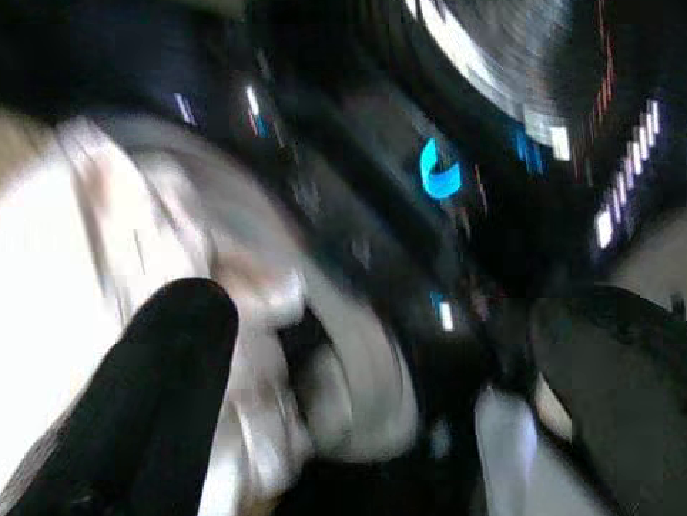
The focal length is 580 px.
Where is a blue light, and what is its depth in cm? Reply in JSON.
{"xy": [439, 186], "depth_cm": 60.3}
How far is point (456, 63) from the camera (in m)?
0.571
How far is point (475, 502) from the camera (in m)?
0.402
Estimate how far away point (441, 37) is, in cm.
57.4
